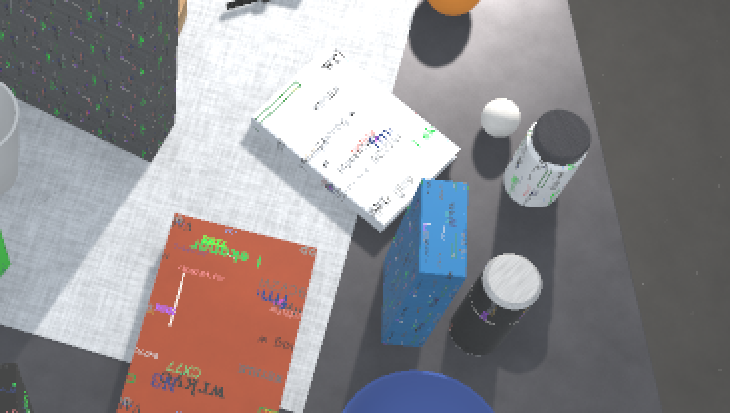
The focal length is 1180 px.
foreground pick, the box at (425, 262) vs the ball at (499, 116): the box
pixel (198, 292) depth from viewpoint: 1.114 metres
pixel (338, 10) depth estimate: 1.317 metres
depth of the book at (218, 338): 1.097 metres
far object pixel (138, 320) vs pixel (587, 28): pixel (587, 28)
